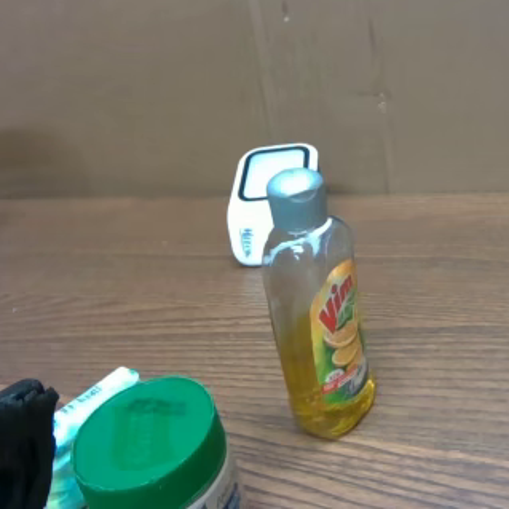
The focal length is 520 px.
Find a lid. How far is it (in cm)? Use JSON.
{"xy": [149, 445], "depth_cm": 22.7}
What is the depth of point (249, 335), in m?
0.427
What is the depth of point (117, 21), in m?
0.674
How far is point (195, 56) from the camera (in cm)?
65.7
